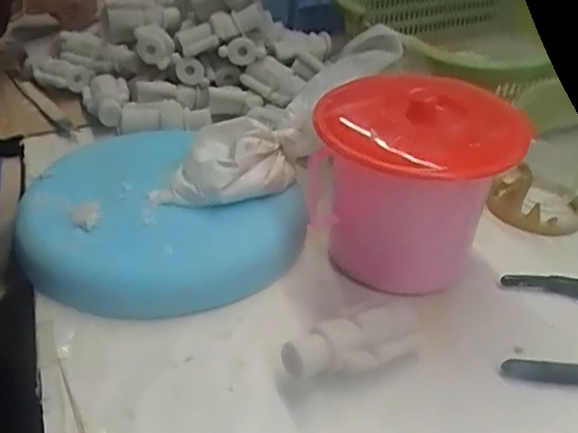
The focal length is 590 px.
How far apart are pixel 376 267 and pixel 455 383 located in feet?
0.28

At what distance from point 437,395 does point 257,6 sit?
36.6cm

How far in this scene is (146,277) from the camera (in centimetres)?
33.7

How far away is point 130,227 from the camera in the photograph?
0.36m

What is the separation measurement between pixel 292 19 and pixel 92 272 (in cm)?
38.1

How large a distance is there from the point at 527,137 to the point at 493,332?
4.35 inches

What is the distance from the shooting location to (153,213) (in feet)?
1.21

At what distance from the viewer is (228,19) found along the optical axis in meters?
0.53

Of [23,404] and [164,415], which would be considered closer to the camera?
[164,415]

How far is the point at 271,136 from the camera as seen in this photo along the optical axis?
1.288 ft

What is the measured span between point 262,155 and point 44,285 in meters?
0.15

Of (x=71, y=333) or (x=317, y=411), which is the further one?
(x=71, y=333)

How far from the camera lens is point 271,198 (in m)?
0.38

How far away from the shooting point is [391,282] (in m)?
0.36

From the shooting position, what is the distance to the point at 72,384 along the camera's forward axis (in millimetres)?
290

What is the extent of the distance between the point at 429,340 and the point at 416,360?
0.049ft

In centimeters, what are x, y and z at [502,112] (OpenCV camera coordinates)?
(11.3, -5.5, 31.2)

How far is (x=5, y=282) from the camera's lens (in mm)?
446

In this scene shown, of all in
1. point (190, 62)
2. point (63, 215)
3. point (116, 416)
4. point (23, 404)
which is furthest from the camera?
point (23, 404)

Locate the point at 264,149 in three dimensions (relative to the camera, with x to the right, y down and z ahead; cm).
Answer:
(-1.6, -4.4, 38.7)

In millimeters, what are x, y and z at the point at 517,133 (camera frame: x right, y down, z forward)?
(119, -43, 307)

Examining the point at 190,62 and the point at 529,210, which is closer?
the point at 529,210

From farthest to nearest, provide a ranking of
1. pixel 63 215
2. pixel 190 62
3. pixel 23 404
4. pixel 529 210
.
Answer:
pixel 23 404
pixel 190 62
pixel 529 210
pixel 63 215
